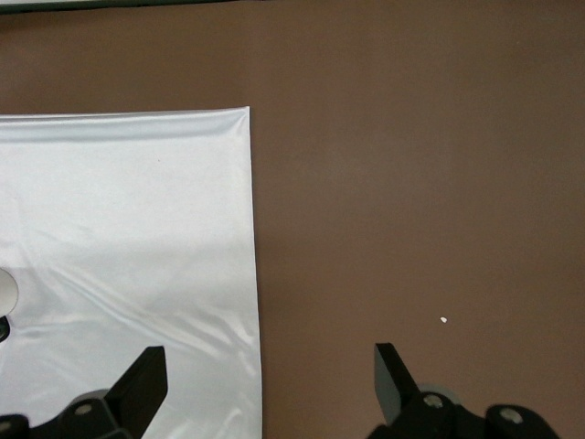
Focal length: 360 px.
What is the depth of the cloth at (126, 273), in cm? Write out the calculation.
Physical size ≈ 40.8 cm
Opposite edges: (9, 273), (255, 273)
Size in pixels = 255 - 9 = 246 px
Distance = focal length * physical size / size in pixels = 360 * 40.8 / 246 = 59.7 cm
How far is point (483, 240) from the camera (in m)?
0.561
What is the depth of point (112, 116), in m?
0.561
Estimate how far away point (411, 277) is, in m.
0.566
